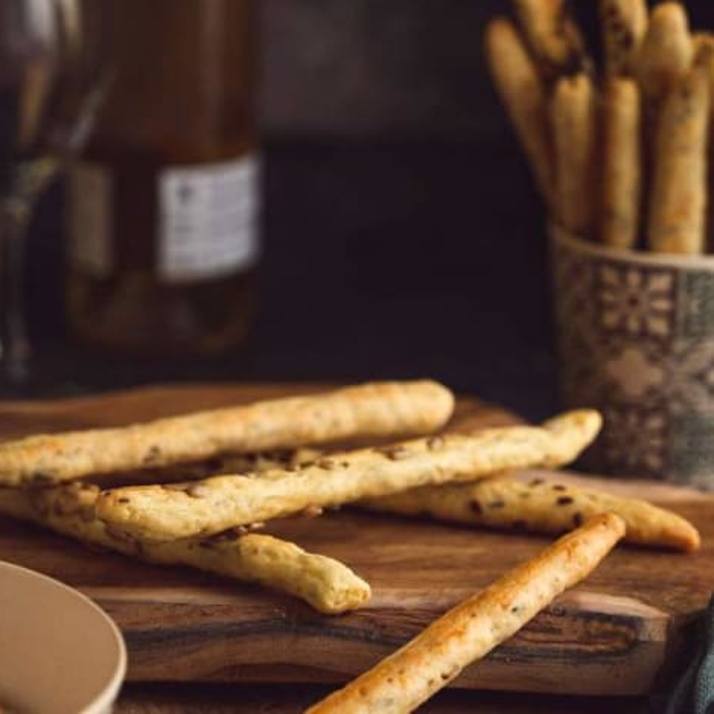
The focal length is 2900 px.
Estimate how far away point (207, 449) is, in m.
0.88
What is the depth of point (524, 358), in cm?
117.7
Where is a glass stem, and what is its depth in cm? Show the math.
Position in the image: (3, 286)
Edge pixels: (0, 201), (8, 382)
Size in the image = √((8 − 0)² + (382 − 201)²) = 181 px
Physical size ≈ 7.1 cm
Distance = focal length × physical size / size in the image = 2900 × 7.1 / 181 = 113.8 cm
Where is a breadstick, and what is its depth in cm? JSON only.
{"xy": [213, 436], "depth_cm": 88.2}
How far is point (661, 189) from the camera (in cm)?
93.8
